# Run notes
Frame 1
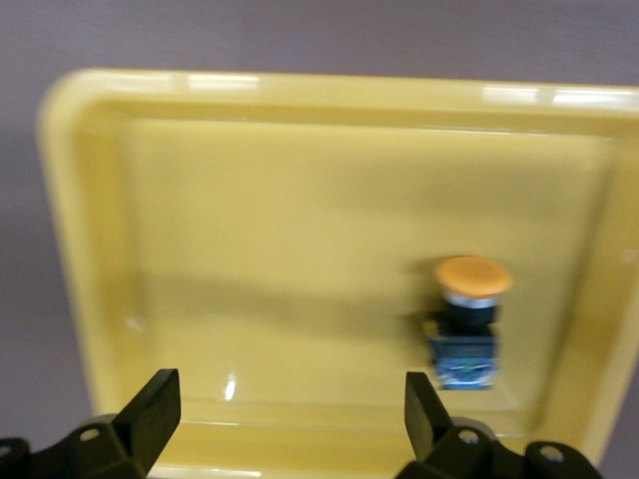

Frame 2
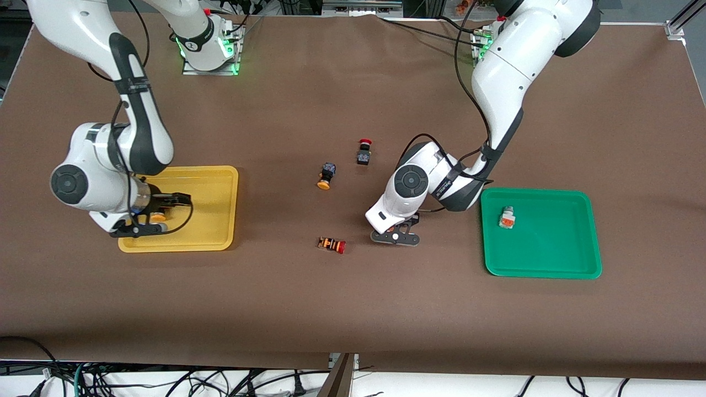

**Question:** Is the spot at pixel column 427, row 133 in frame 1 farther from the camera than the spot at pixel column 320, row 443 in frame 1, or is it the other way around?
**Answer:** the spot at pixel column 320, row 443 in frame 1

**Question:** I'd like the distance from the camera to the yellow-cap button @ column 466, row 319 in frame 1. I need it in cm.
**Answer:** roughly 22.1 cm

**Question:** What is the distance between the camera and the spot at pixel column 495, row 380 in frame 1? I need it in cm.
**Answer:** roughly 26.8 cm

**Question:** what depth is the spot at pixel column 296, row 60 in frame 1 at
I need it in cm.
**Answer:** roughly 20.6 cm

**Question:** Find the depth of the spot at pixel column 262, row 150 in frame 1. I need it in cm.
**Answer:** roughly 22.0 cm

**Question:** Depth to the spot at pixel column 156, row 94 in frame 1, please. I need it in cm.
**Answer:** roughly 18.5 cm

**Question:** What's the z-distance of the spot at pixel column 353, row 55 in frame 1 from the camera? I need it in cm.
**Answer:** roughly 20.4 cm

